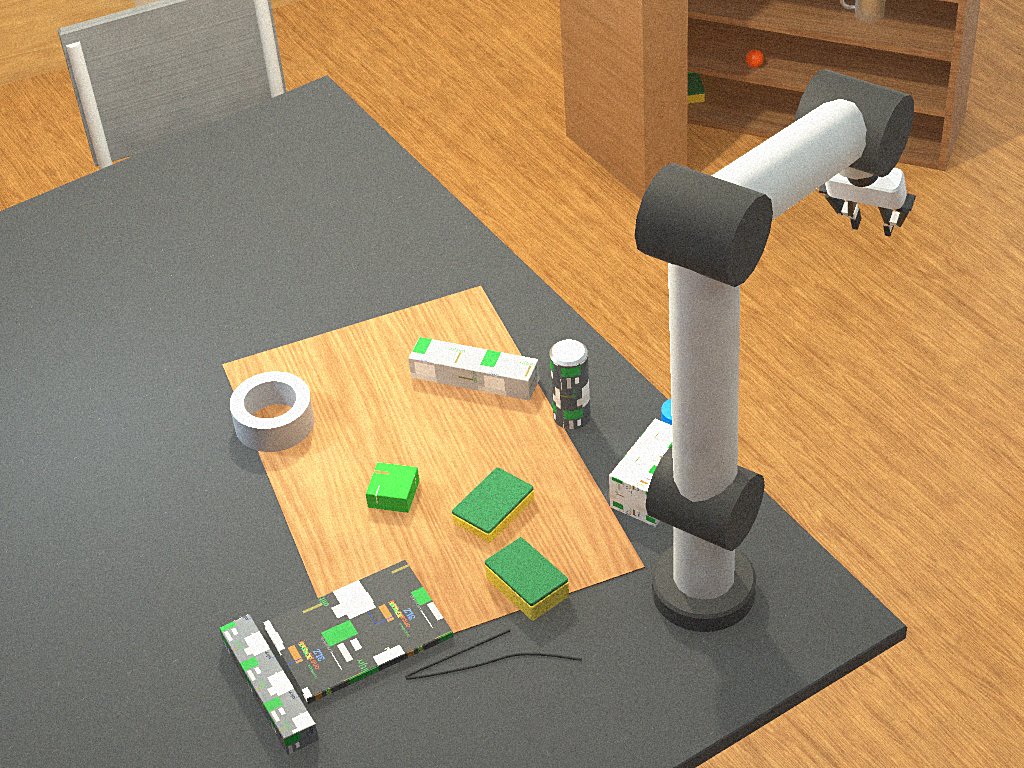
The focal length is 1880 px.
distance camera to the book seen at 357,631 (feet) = 8.0
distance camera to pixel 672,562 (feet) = 8.0
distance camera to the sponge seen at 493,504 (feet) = 8.4
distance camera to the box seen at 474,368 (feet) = 8.9
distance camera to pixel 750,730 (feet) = 7.6
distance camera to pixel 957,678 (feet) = 11.3
